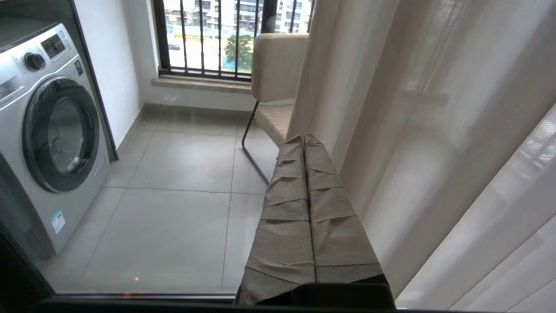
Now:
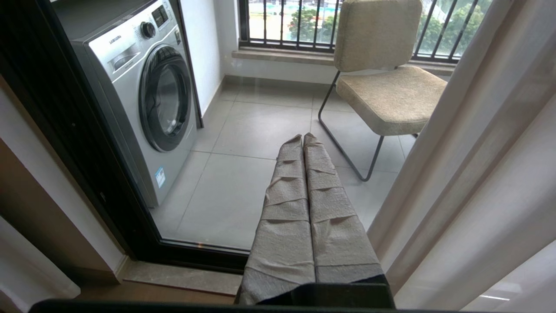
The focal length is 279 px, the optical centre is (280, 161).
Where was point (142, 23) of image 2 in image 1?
[27, 54]
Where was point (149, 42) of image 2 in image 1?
[37, 75]
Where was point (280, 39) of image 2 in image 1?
[202, 68]
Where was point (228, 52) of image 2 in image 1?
[147, 80]
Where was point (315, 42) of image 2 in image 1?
[237, 72]
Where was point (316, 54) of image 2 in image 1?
[239, 83]
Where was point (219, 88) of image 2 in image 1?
[138, 118]
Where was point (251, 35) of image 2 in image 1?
[171, 64]
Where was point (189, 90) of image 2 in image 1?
[96, 123]
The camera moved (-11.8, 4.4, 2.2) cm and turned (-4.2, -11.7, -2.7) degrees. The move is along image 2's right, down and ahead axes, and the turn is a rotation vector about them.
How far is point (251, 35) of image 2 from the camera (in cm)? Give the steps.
Same point in image 1: (171, 64)
Lens distortion: small
Without the rotation = (171, 64) rotated by (4.2, 11.7, 2.7) degrees = (235, 43)
Disparity in x = 235 − 251 = -16 px
Pixels from centre = 235 − 280 = -45 px
Depth = (focal length × move right − pixels from centre × move ahead) ÷ disparity = (279 × (-11.8) − (-45) × 2.2) ÷ (-16) = (-3292.2 − (-99)) ÷ (-16) = -3193.2 ÷ (-16) = 199.6 cm
